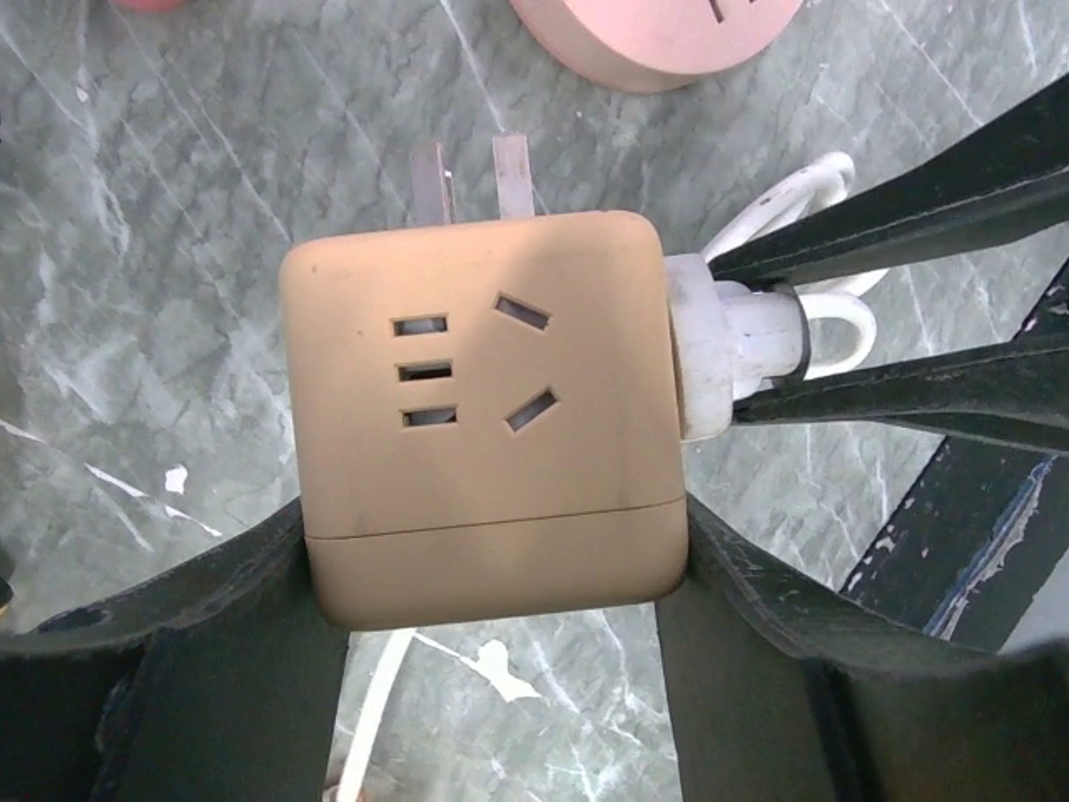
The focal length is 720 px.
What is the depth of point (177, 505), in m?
0.213
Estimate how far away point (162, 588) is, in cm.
8.7
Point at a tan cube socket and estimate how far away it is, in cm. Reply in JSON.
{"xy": [481, 375], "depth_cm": 10.1}
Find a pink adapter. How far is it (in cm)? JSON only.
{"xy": [643, 45], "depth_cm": 20.3}
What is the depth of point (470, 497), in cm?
10.1
